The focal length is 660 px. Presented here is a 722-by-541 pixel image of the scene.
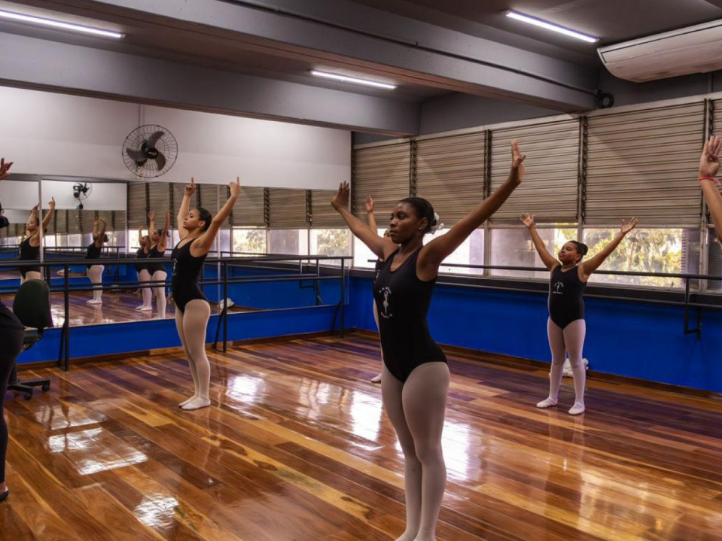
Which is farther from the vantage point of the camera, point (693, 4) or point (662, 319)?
point (662, 319)

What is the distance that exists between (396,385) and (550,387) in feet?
9.62

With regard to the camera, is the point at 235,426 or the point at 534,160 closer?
the point at 235,426

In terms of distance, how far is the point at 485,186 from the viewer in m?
7.16

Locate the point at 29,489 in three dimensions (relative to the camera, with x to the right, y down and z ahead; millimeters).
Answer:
(-1647, 1090, 3322)

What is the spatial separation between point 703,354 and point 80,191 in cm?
602

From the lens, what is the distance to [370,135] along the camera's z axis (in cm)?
863

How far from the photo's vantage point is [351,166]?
8.86 metres

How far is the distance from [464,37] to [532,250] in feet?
7.96

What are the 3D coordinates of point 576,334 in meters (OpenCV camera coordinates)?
(1.55, 0.46, 4.67)

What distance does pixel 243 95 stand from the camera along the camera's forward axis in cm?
672

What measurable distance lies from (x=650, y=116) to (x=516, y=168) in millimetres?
4184

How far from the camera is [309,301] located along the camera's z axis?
849cm

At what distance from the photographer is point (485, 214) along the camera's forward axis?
7.42 ft

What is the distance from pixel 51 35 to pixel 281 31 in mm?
2377

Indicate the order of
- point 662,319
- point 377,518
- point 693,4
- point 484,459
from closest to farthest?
point 377,518
point 484,459
point 693,4
point 662,319

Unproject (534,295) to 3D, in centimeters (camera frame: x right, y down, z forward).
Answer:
(174, 25, 653)

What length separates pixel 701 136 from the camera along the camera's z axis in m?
5.42

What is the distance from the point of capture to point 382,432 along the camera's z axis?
4322 millimetres

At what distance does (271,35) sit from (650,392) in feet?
13.8

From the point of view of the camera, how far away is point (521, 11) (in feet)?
15.7

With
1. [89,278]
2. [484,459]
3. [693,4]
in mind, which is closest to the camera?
[484,459]

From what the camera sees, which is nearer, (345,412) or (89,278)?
(345,412)
